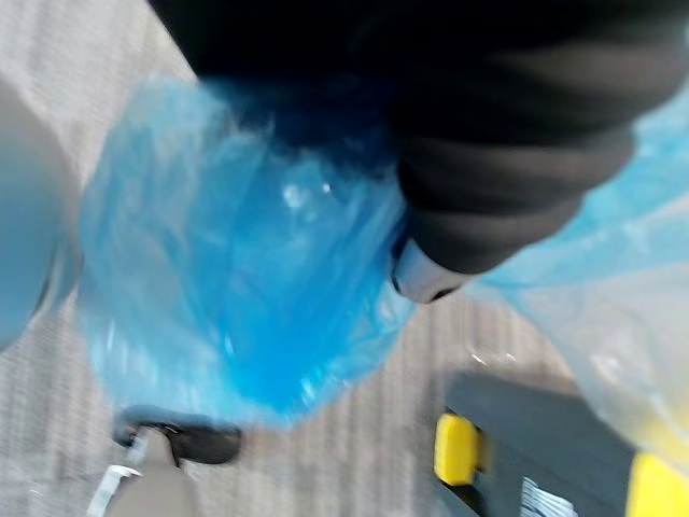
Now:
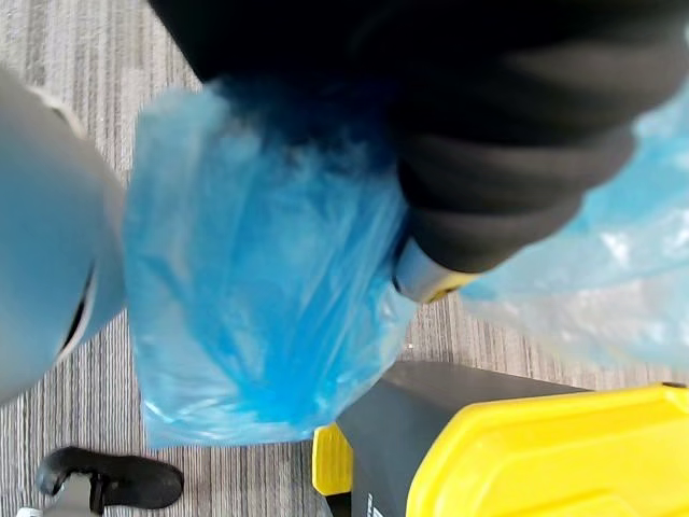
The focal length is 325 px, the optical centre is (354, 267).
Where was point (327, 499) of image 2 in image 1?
[452, 489]
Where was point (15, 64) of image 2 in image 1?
hidden
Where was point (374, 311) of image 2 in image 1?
moved
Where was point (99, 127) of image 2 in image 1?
hidden
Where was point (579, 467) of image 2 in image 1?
out of view
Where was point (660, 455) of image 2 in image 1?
out of view
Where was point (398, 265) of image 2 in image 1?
on the gripper
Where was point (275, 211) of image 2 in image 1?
moved
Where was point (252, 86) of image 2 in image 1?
on the gripper
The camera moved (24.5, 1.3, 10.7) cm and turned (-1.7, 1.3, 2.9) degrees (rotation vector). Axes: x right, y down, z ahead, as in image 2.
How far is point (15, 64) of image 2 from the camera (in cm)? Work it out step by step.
Match in image 1: hidden, so can't triangulate
Estimated depth ≈ 45.1 cm
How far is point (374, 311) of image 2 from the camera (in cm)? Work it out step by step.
Match in image 1: it moved, so can't triangulate
Estimated depth ≈ 11.0 cm
